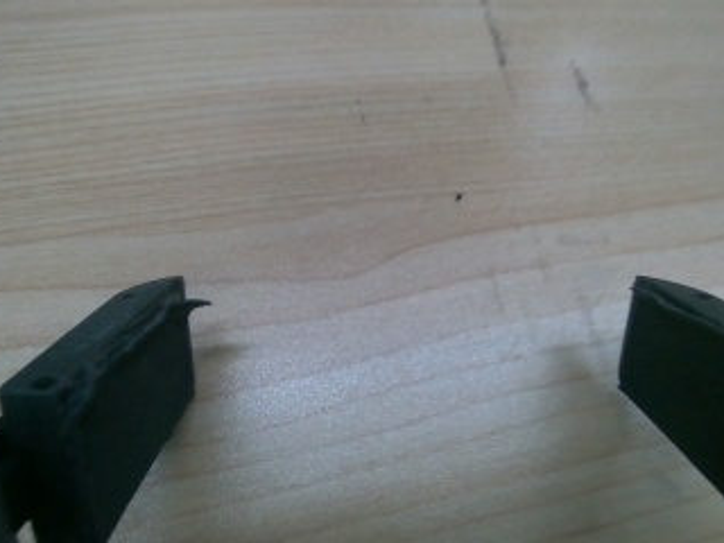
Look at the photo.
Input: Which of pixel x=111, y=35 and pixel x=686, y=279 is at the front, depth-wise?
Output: Pixel x=686, y=279
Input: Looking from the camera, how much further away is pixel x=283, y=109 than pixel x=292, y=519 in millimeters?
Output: 39 millimeters
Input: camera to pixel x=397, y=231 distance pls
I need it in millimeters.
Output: 114 millimeters
